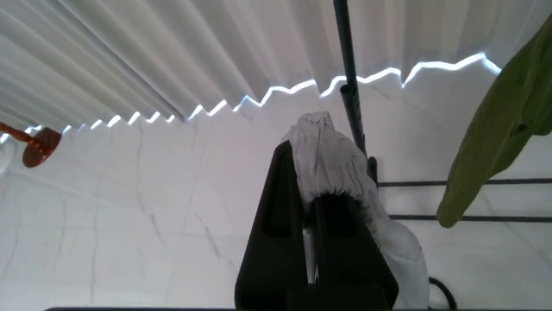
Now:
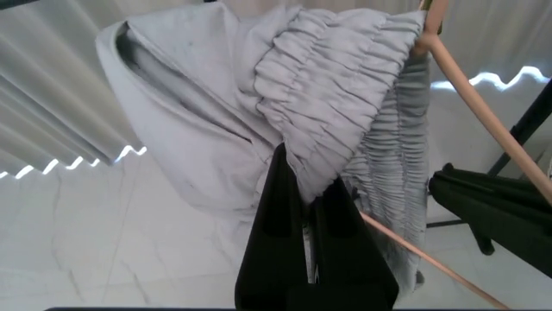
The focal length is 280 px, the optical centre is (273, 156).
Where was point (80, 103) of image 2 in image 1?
[160, 58]
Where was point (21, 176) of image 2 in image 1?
[112, 125]
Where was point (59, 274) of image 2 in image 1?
[143, 216]
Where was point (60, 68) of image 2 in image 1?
[143, 23]
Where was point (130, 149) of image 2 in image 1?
[202, 109]
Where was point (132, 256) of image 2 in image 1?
[204, 209]
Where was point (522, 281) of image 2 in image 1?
out of view
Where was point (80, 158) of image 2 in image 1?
[158, 113]
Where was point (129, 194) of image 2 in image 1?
[202, 151]
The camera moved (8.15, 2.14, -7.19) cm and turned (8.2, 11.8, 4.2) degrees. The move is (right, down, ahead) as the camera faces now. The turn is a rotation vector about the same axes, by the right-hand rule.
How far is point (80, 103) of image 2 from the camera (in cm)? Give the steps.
Same point in image 1: (160, 58)
Lens distortion: small
With the camera's turn undone = (160, 58) rotated by (-8.2, -11.8, -4.2) degrees = (86, 104)
Parallax in x = 86 - 80 = 6 px, too small to triangulate
Depth by eye ≈ 142.8 cm
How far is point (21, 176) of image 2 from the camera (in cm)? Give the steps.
Same point in image 1: (112, 125)
Lens distortion: small
With the camera's turn undone = (112, 125) rotated by (-8.2, -11.8, -4.2) degrees = (24, 180)
Parallax in y = 180 - 176 = 4 px, too small to triangulate
Depth by eye ≈ 189.6 cm
